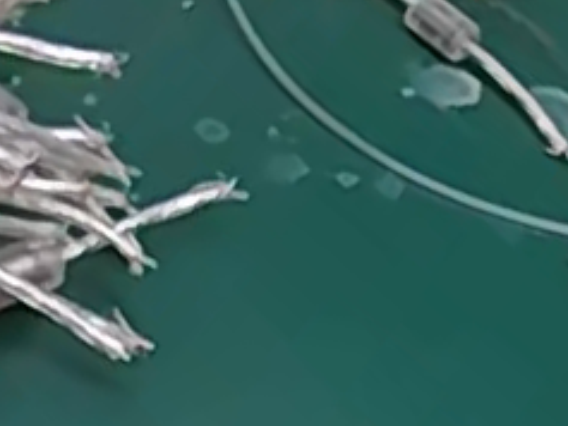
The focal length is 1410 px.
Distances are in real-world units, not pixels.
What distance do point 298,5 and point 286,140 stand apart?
74 millimetres

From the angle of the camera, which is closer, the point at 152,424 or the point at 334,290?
the point at 152,424

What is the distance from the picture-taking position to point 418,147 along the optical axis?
471 mm

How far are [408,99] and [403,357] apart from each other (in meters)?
0.110

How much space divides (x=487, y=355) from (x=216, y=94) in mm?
128

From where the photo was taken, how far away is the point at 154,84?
471mm

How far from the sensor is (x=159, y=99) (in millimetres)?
465

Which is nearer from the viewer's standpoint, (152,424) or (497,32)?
(152,424)

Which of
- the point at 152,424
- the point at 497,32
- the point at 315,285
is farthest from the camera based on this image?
the point at 497,32

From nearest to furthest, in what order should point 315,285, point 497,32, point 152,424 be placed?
point 152,424
point 315,285
point 497,32

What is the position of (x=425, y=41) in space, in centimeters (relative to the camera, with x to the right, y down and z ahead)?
(5.1, -6.2, 50.3)

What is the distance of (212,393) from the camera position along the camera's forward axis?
391 mm

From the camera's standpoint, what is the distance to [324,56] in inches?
19.39

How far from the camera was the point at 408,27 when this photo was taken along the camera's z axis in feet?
1.654

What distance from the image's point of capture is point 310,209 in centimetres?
44.7

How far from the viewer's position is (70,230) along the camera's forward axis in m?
0.395

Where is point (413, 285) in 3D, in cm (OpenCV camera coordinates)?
(3.9, 2.2, 43.1)

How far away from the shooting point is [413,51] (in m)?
0.502

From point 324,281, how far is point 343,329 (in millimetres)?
19

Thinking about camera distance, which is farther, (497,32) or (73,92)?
(497,32)

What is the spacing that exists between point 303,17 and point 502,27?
7.4 cm

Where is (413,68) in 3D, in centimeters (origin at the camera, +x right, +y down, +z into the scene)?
(4.6, -5.1, 49.5)

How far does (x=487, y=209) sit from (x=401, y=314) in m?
0.055
